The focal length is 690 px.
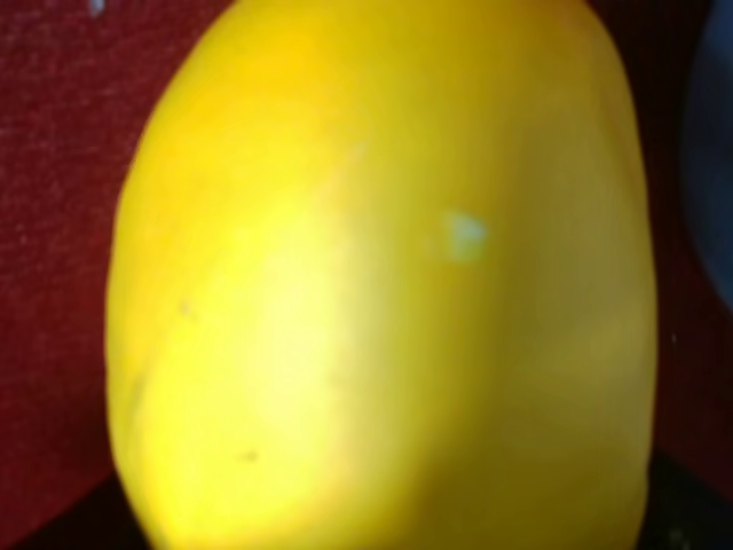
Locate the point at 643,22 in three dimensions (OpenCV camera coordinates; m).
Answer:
(0.047, -0.042, 0.119)

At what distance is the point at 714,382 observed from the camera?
162mm

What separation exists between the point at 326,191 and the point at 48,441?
0.10 m

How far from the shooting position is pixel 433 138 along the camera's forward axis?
0.212 feet

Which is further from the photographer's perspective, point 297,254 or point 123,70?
point 123,70

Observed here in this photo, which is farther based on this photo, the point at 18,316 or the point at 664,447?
the point at 664,447

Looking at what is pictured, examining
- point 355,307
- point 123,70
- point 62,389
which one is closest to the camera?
point 355,307

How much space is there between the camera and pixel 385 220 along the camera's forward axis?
0.208ft

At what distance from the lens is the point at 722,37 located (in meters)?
0.11

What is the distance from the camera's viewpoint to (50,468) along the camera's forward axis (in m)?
0.14

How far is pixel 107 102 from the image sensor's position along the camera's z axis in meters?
0.11

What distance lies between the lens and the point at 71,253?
0.12 meters

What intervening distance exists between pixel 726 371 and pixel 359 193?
0.13 metres

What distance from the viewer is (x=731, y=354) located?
0.520 feet

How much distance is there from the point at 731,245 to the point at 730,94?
2.7 centimetres

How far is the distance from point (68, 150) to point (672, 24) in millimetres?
103

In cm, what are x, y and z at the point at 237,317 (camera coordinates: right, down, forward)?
(-1.2, 0.4, 6.6)

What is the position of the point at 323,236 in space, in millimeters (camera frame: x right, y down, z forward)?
(-4, -3, 64)

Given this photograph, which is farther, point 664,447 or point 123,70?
point 664,447

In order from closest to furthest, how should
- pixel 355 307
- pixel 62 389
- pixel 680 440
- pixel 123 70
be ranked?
pixel 355 307 < pixel 123 70 < pixel 62 389 < pixel 680 440

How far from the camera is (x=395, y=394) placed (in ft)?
0.21
